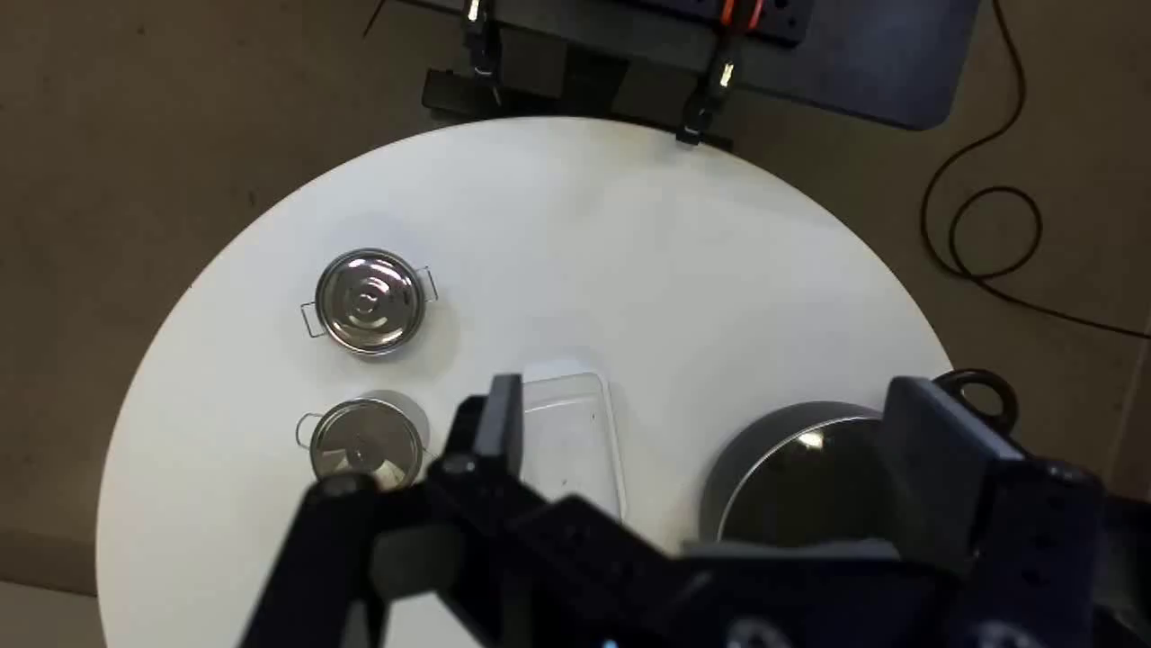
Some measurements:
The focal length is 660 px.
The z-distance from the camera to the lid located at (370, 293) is 62 cm.
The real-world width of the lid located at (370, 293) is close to 10 cm.
